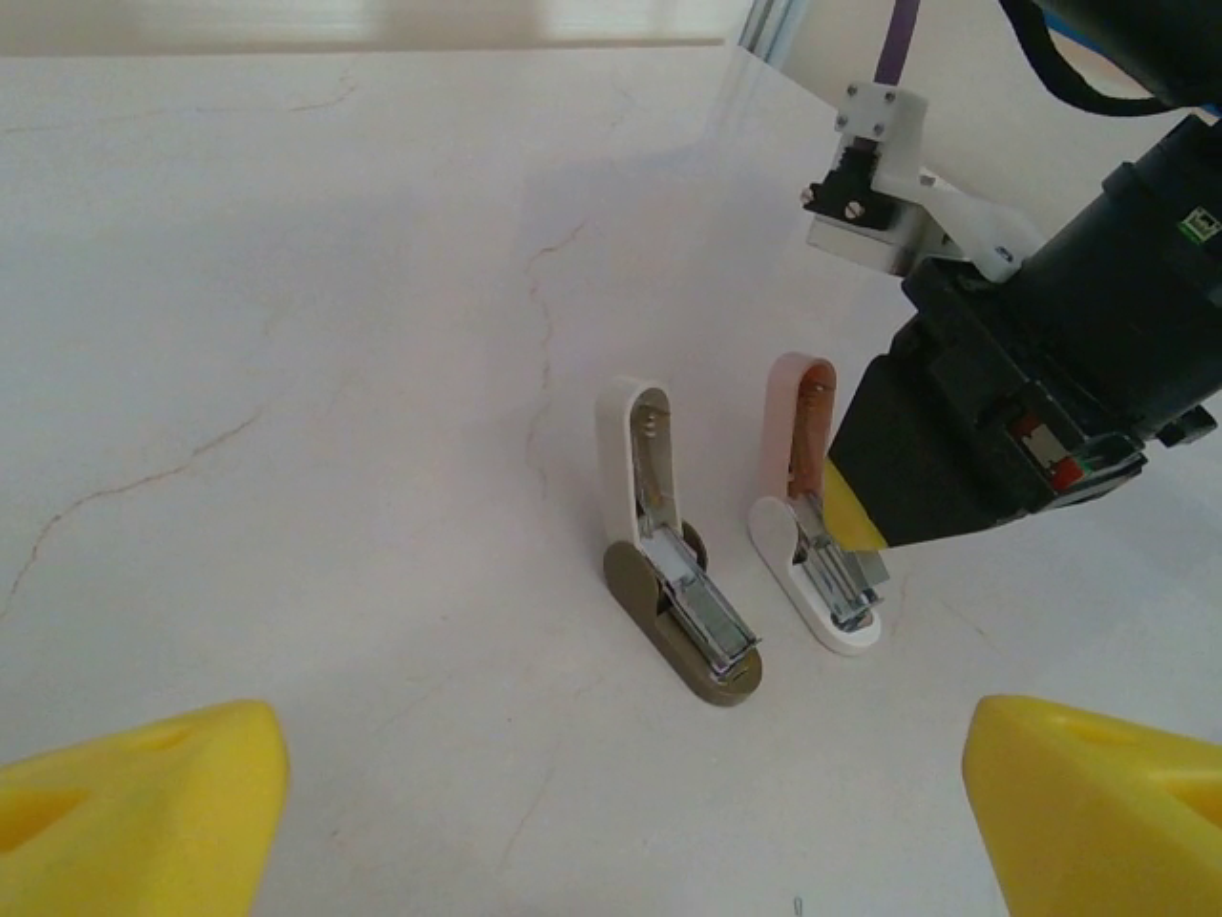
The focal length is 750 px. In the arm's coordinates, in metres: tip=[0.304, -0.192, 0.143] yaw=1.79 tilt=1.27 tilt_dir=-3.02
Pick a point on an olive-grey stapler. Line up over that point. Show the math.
Olive-grey stapler: at (680, 608)
Going straight down, the gripper lands: below the image
Error right in the image ≈ 0.053 m
Error up in the image ≈ 0.101 m
Image right, in the arm's axes = (cos(yaw), sin(yaw)) = (cos(1.79), sin(1.79)) = (-0.217, 0.976)
Image up, in the arm's axes = (-sin(yaw), cos(yaw)) = (-0.976, -0.217)
Move = error right * image right + error up * image up = 0.053 * (-0.217, 0.976) + 0.101 * (-0.976, -0.217) = (-0.110, 0.030) m
Goal = tip + move = (0.304, -0.192) + (-0.110, 0.030) = (0.194, -0.162) m
Distance to move = sqrt((-0.110)^2 + 0.030^2) = 0.114 m
Lined up before the move (within 0.02 m)? 0.114 >= 0.02, so no
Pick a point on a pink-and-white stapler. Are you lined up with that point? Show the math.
Pink-and-white stapler: at (814, 560)
Going straight down, the gripper lands: below the image
Error right in the image ≈ 0.110 m
Error up in the image ≈ 0.134 m
Image right, in the arm's axes = (cos(yaw), sin(yaw)) = (cos(1.79), sin(1.79)) = (-0.217, 0.976)
Image up, in the arm's axes = (-sin(yaw), cos(yaw)) = (-0.976, -0.217)
Move = error right * image right + error up * image up = 0.110 * (-0.217, 0.976) + 0.134 * (-0.976, -0.217) = (-0.155, 0.078) m
Goal = tip + move = (0.304, -0.192) + (-0.155, 0.078) = (0.149, -0.114) m
Distance to move = sqrt((-0.155)^2 + 0.078^2) = 0.174 m
Lined up (within 0.02 m)? 0.174 >= 0.02, so no
